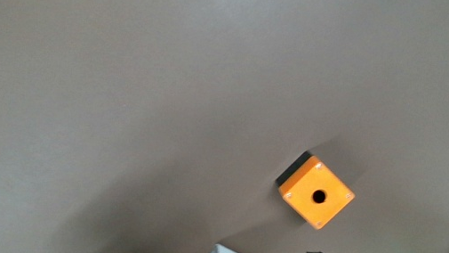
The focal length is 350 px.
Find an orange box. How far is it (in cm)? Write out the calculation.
Location: (308, 185)
Opposite edges: (289, 166), (336, 214)
Span in pixels = sqrt((336 - 289)^2 + (214 - 166)^2) = 67 px
Physical span: about 9.6 cm
Depth = focal length * physical span / span in pixels = 350 * 9.6 / 67 = 50.1 cm
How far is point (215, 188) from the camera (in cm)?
53.8
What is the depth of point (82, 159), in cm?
51.5
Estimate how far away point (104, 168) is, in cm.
52.1
